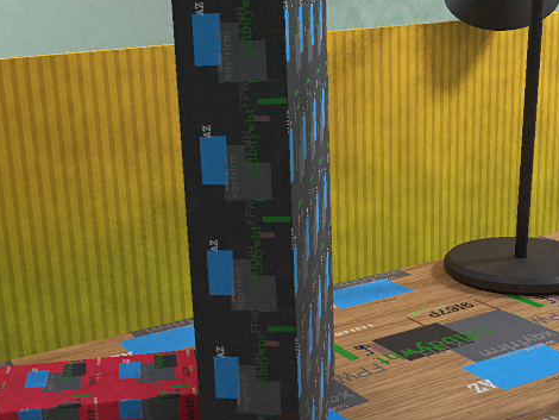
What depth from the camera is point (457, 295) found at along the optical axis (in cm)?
83.5

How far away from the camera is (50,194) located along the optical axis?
0.895 m

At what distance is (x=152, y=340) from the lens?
75.0 cm

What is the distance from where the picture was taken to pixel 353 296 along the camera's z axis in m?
0.842

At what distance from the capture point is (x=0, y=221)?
873 mm

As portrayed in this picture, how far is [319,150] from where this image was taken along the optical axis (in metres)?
0.551

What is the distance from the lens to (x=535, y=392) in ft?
2.082

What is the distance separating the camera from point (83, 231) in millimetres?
921

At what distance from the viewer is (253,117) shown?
0.408m
